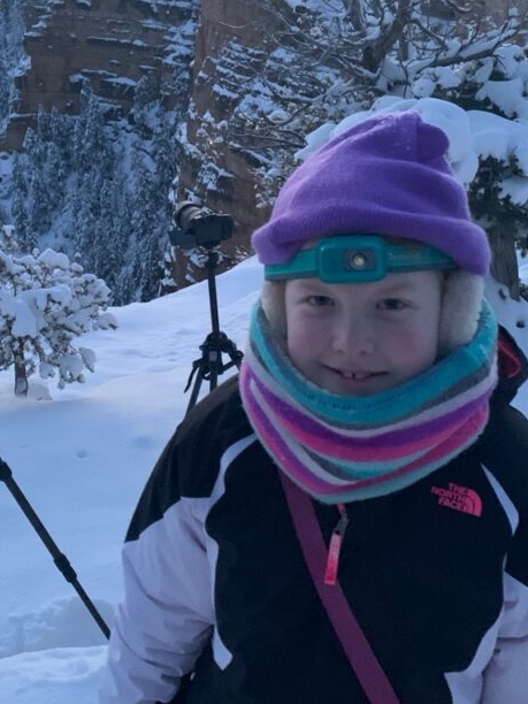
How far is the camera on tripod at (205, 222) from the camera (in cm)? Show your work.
Edge pixels: (172, 229), (234, 229)
Real size ≈ 21.0 cm
Size in the image = 234 - 172 = 62 px
Focal length ≈ 870 px
Depth = focal length * real size / size in the image = 870 * 21.0 / 62 = 294.7 cm
